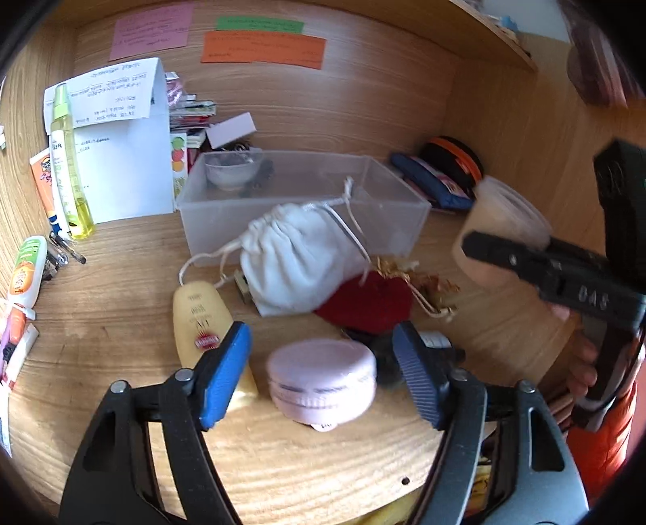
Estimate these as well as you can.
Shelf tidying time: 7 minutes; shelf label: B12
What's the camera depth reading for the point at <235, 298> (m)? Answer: ~0.211 m.
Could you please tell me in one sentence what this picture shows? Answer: A gripper with open jaws faces a wooden shelf holding a clear plastic bin, drawstring pouches, bottles, tubes and a round pink container.
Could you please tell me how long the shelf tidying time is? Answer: 7 minutes
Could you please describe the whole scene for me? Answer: Various small personal items sit on a wooden shelf, including a white drawstring pouch, a red pouch, a yellow bottle and a round pink container in front of a clear plastic bin. Colored notes are stuck to the back panel, and handwritten paper and a spray bottle stand on the left. A second, black gripper is visible on the right, with a hand near it.
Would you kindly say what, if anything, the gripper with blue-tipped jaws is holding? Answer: It does not appear to be holding anything.
